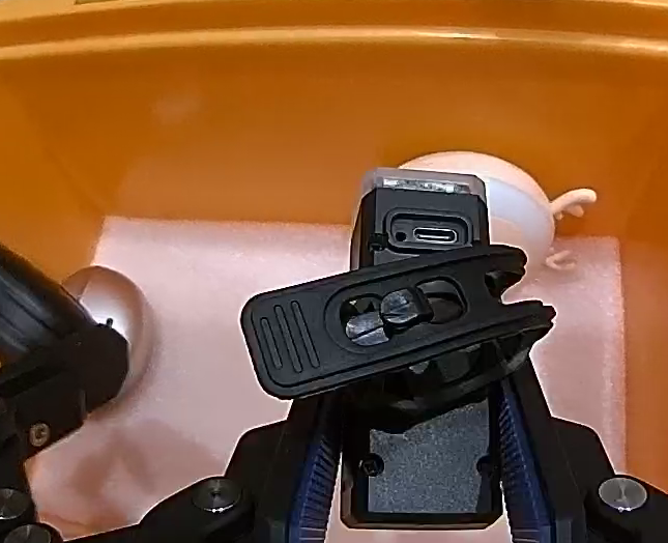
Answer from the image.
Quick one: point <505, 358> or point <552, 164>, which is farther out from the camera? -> point <552, 164>
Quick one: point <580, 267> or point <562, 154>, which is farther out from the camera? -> point <580, 267>
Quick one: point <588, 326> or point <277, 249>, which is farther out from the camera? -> point <277, 249>
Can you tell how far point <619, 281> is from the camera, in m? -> 0.255
